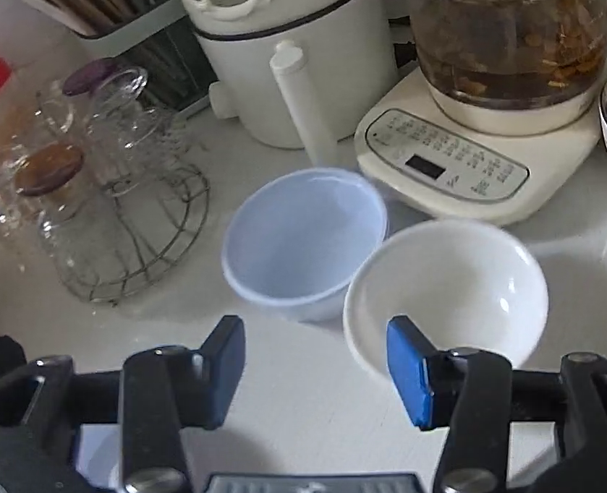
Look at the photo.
Please tell me the depth of pixel <467, 76> as seen from the camera. A rough figure will do. Answer in a sentence. -> From where the picture was taken, pixel <467, 76> is about 35 cm away.
Taking pixel <336, 394> as the reference, how far behind it is pixel <405, 55> in depth? A rough figure will do. Answer in a sentence. -> The difference in camera distance, pixel <405, 55> minus pixel <336, 394>, is 16 cm.
Estimate depth: pixel <162, 235>. A rough figure will do. Answer in a sentence. -> The distance between the lens and pixel <162, 235> is 47 cm.
Tell me how far into the scene pixel <373, 361> sits, measured from the camera. A rough figure will do. Answer in a sentence. -> The distance from the camera to pixel <373, 361> comes out to 30 cm.
Depth reading at pixel <462, 220>? A rough figure will do. Answer in a sentence. -> The camera is separated from pixel <462, 220> by 33 cm.
How far away from the viewer does pixel <346, 296> sit? A rough figure will do. Answer in a sentence. -> The depth of pixel <346, 296> is 32 cm.
dist pixel <346, 296> to pixel <405, 55>? A rough figure will do. Answer in a sentence. -> The direct distance between pixel <346, 296> and pixel <405, 55> works out to 29 cm.
